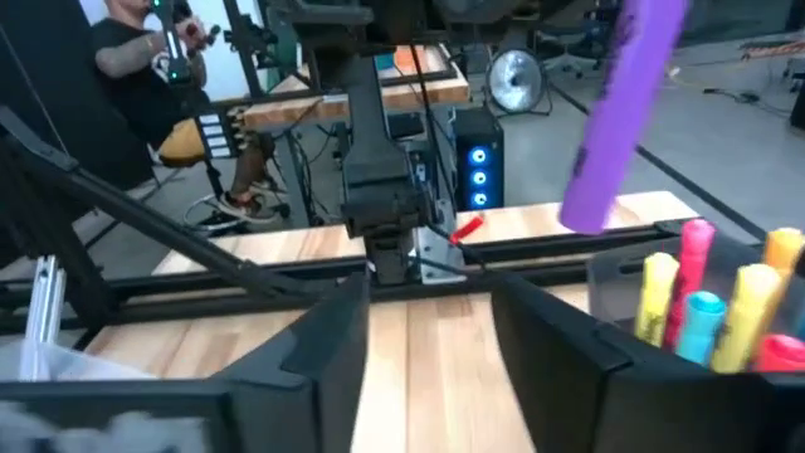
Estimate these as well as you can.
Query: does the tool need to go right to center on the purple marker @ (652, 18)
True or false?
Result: True
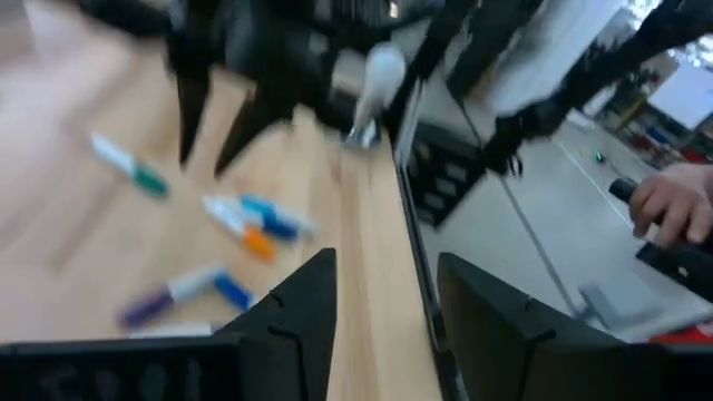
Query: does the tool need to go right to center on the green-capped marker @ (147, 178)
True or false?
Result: False
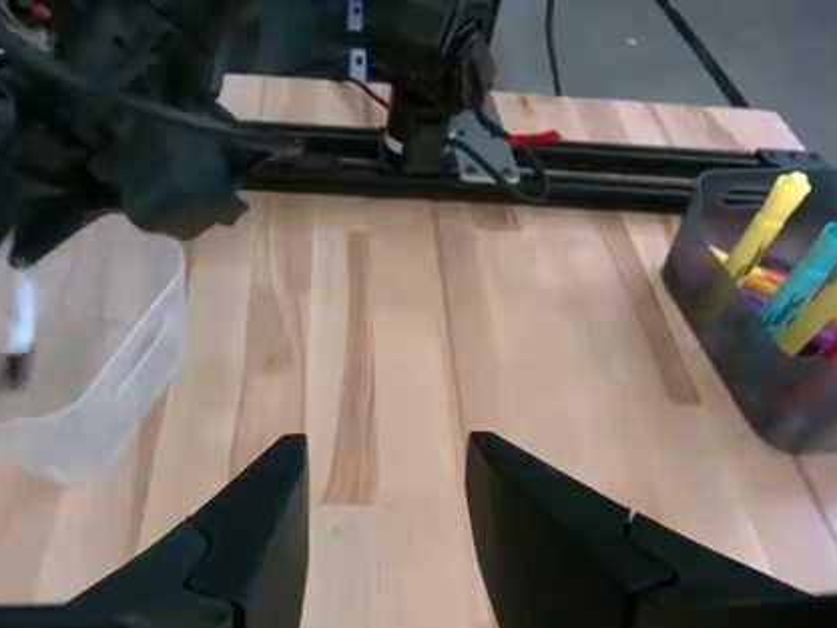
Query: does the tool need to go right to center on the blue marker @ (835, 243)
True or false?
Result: True
